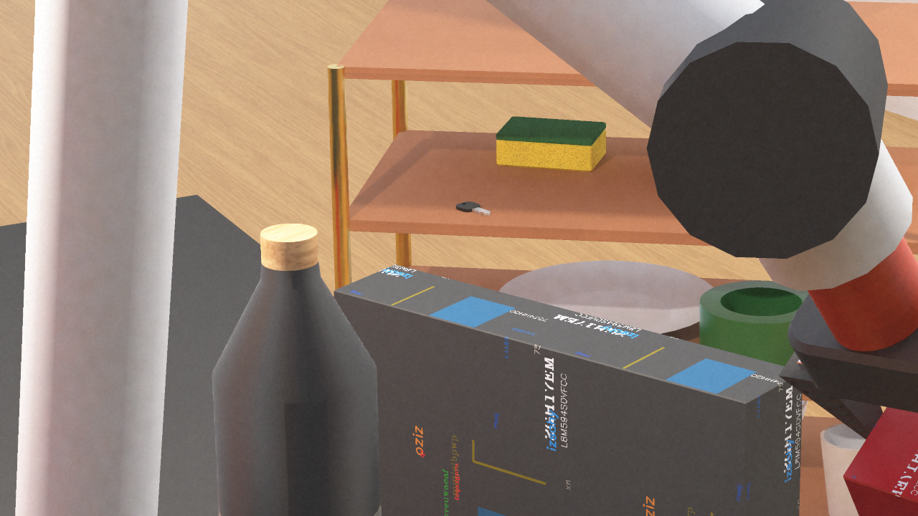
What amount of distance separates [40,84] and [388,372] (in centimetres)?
47.6

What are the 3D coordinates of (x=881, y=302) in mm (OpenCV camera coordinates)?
(182, 19, 1199)

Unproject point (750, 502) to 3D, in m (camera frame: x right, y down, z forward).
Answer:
(0.164, 0.138, 1.567)

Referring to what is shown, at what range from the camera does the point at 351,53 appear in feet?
8.287

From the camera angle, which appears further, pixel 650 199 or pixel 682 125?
pixel 650 199

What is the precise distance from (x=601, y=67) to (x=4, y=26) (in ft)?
14.683

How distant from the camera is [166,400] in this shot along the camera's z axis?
6.765 ft

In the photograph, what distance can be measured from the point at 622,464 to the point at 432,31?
1.041 metres

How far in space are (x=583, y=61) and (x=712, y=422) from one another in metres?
0.444

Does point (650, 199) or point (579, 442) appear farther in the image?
point (650, 199)

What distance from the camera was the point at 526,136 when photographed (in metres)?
2.657

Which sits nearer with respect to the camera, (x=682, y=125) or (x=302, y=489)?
(x=682, y=125)

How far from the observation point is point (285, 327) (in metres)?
1.452

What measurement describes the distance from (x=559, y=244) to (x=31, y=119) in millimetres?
2949

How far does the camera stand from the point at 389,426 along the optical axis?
172.4 centimetres

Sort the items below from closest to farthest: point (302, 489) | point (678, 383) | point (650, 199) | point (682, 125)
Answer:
point (682, 125) < point (302, 489) < point (678, 383) < point (650, 199)

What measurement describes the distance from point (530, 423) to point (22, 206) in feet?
9.517

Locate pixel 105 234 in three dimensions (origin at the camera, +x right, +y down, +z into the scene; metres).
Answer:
(-0.164, -0.011, 1.295)

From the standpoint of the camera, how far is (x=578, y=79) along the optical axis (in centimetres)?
245.0

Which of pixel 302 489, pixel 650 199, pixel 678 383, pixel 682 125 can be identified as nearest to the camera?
pixel 682 125

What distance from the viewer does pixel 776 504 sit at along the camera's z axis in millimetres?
1590

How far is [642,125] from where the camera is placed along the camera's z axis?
4.803 meters

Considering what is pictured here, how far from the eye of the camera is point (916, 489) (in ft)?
4.135
